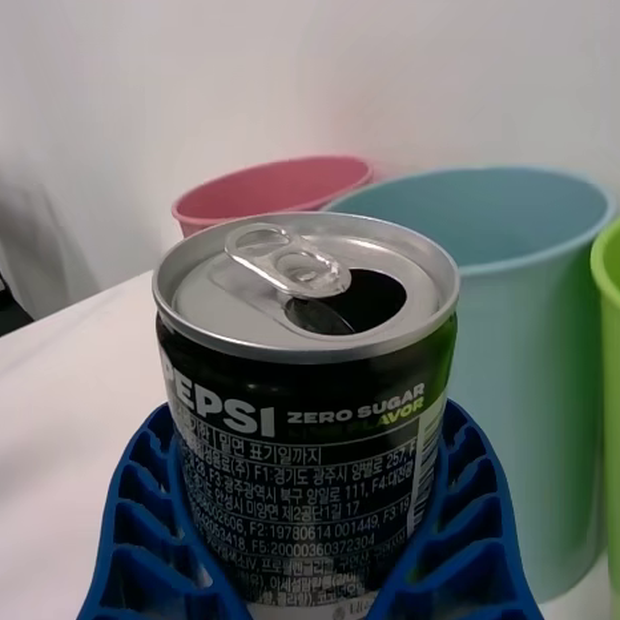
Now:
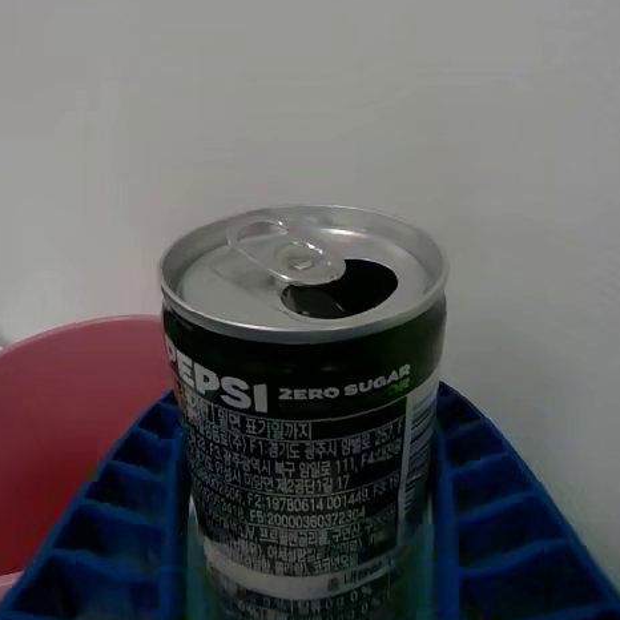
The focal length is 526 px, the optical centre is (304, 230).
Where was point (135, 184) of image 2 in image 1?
[301, 80]
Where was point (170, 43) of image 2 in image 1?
out of view
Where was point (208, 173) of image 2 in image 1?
[353, 52]
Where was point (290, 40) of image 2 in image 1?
out of view
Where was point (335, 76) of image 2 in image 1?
out of view
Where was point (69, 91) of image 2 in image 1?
[257, 28]
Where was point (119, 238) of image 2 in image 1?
[286, 128]
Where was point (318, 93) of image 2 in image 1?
out of view
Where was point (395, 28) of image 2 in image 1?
out of view
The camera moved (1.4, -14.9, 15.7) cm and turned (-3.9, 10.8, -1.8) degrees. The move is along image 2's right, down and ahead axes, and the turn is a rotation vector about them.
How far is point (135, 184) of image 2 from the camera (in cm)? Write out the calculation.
Same point in image 1: (301, 80)
Lens distortion: small
Corrected for the turn = (301, 80) rotated by (3.9, -10.8, 1.8) degrees = (205, 36)
Parallax in y = 36 − 184 = -148 px
Pixels from centre = 36 − 230 = -194 px
Depth = (focal length × move down − pixels from centre × move ahead) / parallax = (526 × (-14.9) − (-194) × 15.7) / (-148) = (-7837.4 − (-3045.8)) / (-148) = -4791.6 / (-148) = 32.4 cm
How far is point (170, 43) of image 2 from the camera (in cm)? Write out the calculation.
Same point in image 1: out of view, so can't triangulate
Estimated depth ≈ 25.0 cm
